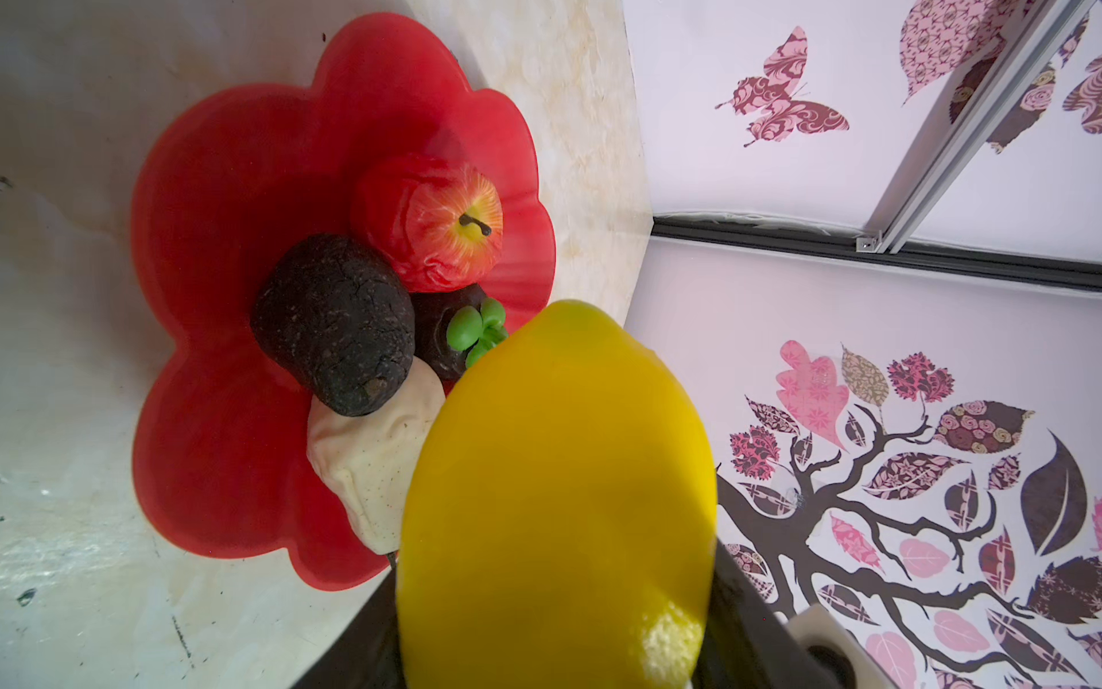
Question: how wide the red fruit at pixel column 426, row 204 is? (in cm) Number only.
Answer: 7.1

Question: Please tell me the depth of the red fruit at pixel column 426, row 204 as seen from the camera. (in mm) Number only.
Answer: 172

